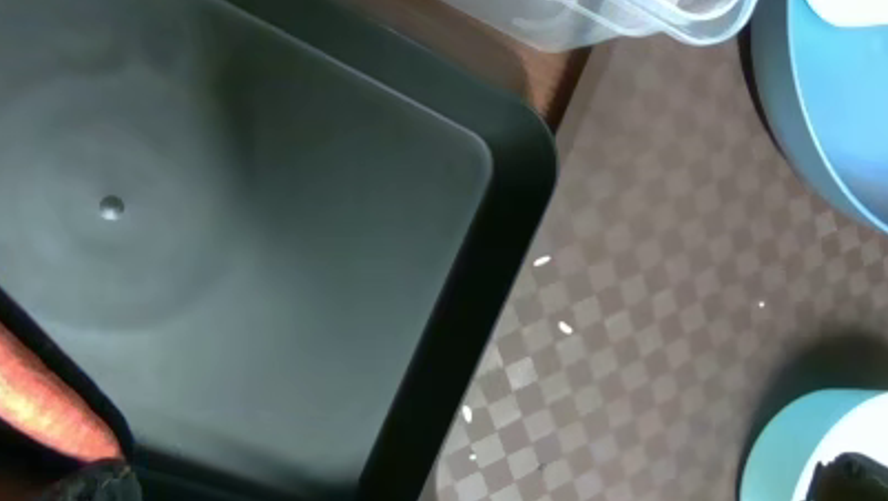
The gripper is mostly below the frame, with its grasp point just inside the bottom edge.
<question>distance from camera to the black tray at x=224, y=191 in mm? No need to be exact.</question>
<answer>262 mm.</answer>
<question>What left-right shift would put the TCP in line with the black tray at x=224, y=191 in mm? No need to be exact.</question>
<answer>90 mm left.</answer>
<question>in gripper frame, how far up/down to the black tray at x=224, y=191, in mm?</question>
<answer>27 mm down.</answer>
